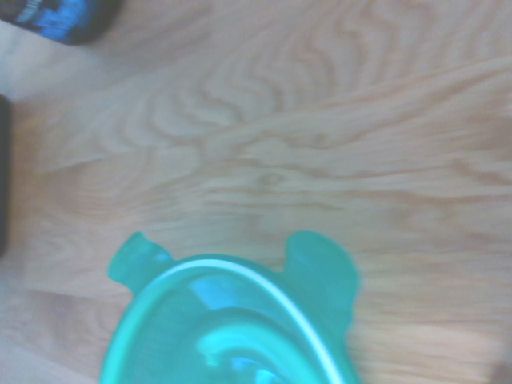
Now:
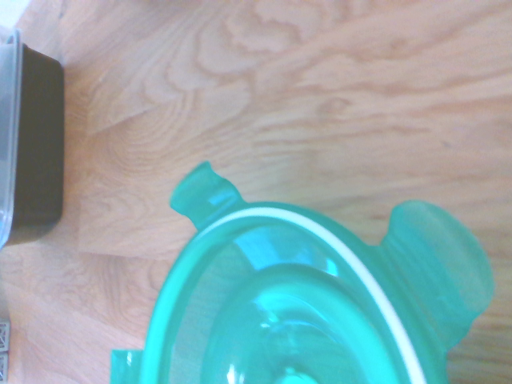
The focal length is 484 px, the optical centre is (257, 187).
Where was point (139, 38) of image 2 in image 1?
[94, 90]
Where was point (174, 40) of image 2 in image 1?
[129, 98]
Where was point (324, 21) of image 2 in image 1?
[264, 107]
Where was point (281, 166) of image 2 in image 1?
[226, 225]
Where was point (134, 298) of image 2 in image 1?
[82, 336]
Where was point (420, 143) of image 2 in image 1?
[337, 219]
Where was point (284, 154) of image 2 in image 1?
[229, 214]
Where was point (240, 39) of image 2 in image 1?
[191, 109]
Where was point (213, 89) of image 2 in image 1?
[165, 148]
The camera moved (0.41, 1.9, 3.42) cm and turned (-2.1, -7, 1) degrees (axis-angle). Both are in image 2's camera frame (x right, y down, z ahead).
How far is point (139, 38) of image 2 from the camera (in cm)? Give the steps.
In image 1: (94, 90)
Lens distortion: small
Corrected for the turn = (94, 90) rotated by (2.1, 7, -1) degrees = (155, 77)
Parallax in y = 77 - 38 = 39 px
Pixels from centre = 77 - 187 = -110 px
Depth = (focal length * move down - pixels from centre * move ahead) / parallax = (484 * 1.9 - (-110) * 3.42) / 39 = (919.6 - (-376.2)) / 39 = 1295.8 / 39 = 33.2 cm
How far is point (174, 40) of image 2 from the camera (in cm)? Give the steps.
In image 1: (129, 98)
Lens distortion: small
Corrected for the turn = (129, 98) rotated by (2.1, 7, -1) degrees = (188, 84)
Parallax in y = 84 - 40 = 44 px
Pixels from centre = 84 - 187 = -103 px
Depth = (focal length * move down - pixels from centre * move ahead) / parallax = (484 * 1.9 - (-103) * 3.42) / 44 = (919.6 - (-352.26)) / 44 = 1271.86 / 44 = 28.9 cm
